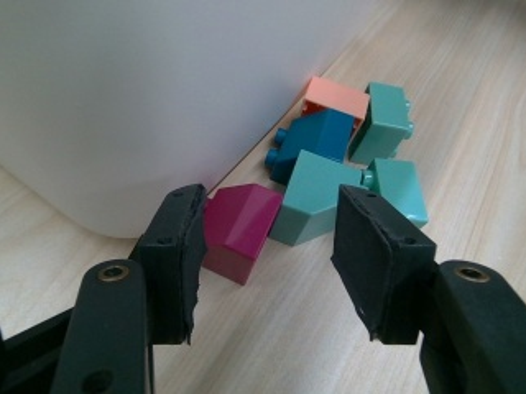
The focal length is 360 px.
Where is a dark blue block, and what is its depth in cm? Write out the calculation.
Position in the image: (316, 140)
Endpoints: (265, 161), (352, 126)
Apparent size = sqrt((352 - 265)^2 + (161 - 126)^2) = 94 px
Physical size ≈ 4.6 cm
Distance from the camera = focal length * physical size / apparent size = 360 * 4.6 / 94 = 17.6 cm
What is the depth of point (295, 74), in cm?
17.7
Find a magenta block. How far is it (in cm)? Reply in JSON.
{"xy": [242, 229], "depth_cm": 13.7}
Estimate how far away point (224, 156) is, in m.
0.156
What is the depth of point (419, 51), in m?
0.265
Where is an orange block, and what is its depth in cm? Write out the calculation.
Position in the image: (337, 99)
Endpoints: (304, 93), (366, 109)
Apparent size = sqrt((366 - 304)^2 + (109 - 93)^2) = 64 px
Physical size ≈ 3.2 cm
Distance from the camera = focal length * physical size / apparent size = 360 * 3.2 / 64 = 18.0 cm
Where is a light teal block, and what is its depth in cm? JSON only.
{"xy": [313, 210], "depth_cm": 14.4}
